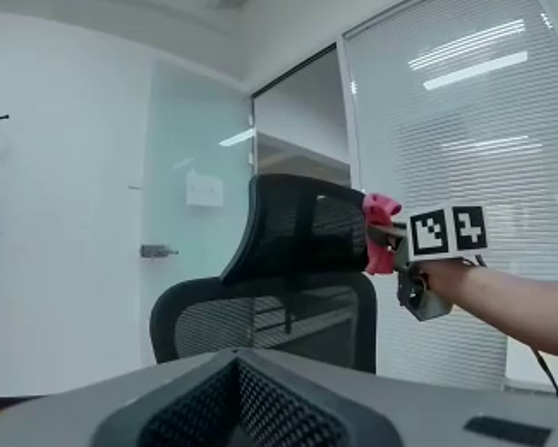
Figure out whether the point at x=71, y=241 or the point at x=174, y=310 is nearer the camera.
The point at x=174, y=310

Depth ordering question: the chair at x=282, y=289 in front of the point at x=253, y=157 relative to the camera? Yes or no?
Yes

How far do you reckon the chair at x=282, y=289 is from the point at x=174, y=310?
0.20 m

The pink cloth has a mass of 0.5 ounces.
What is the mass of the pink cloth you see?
0.5 ounces

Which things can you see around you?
I can see a black mesh office chair, a pink cloth, a hand-held device with black-and-white markers, a person's arm, a frosted glass door, a glass wall with blinds and a grey table surface.

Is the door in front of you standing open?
Yes, the glass door is open.

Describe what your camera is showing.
A person's arm reaches in from the right with a marker-covered gripper device that holds a pink cloth against the headrest of a black mesh office chair, with an open glass door and blinds behind it.

